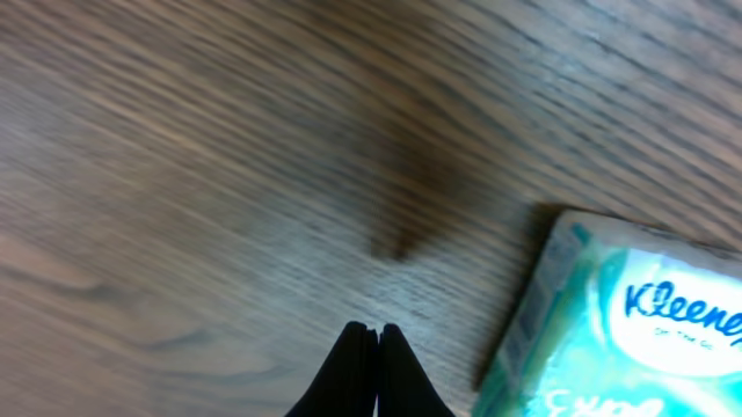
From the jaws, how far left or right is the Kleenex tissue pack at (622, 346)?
5.8 centimeters right.
